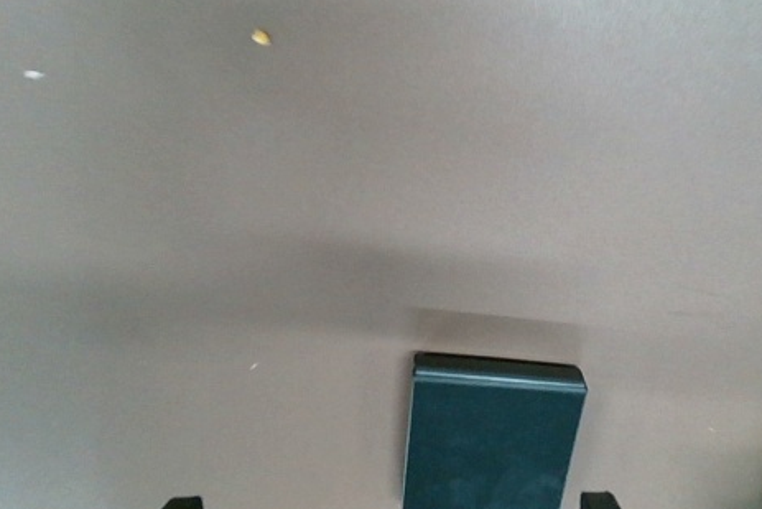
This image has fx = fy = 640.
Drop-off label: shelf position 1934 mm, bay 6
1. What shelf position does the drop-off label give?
The label gives a shelf position of 1934 mm.
2. Please check if the fingers are aligned to the point located at column 496, row 443 within 0.02 m.
No.
3. How far is it, along the gripper's heading, from the fingertips to the point located at column 496, row 443? Tell me briefly.
Still 0.105 m.
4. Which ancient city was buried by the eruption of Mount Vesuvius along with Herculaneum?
Pompeii
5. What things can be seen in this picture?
A dark teal rectangular object, small yellow and white bits, gripper tips
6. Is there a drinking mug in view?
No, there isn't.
7. Relative to the hand, does the small yellow crumb located at column 262, row 38 fall on the left or right? Answer in a sentence.
It's left for the small yellow crumb located at column 262, row 38.
8. Up or down in my own frame, to aim at the small yellow crumb located at column 262, row 38? Answer in a sentence.
I'd say up.
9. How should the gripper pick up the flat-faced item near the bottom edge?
Close the jaws gently on its two opposite sides and lift it straight up.
